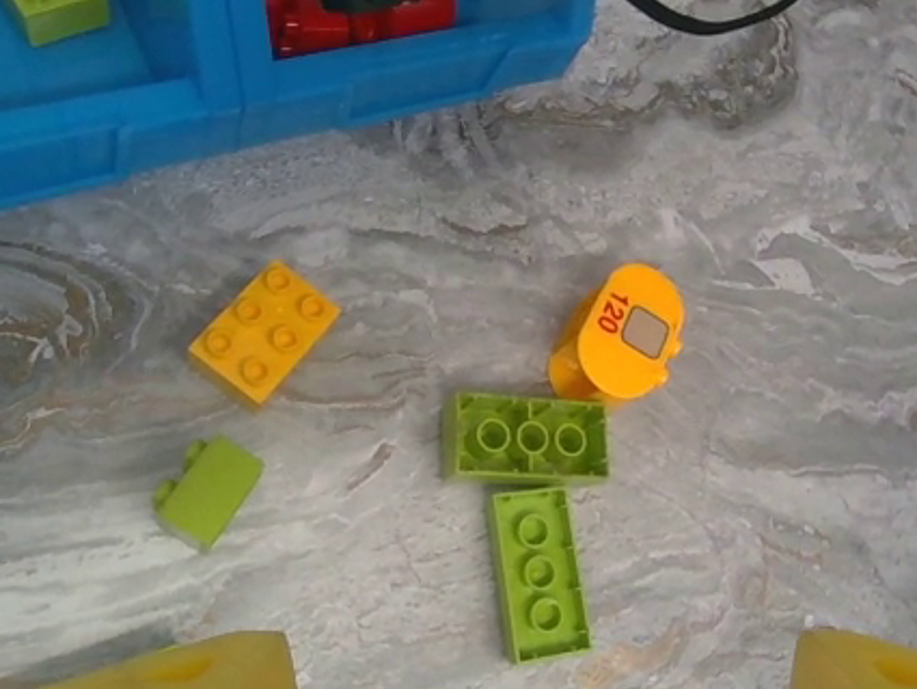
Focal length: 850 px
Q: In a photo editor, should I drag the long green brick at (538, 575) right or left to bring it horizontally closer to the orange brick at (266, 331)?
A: left
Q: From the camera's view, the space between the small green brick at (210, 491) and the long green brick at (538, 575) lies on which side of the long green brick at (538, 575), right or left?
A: left
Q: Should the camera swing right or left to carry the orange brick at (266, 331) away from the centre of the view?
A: right
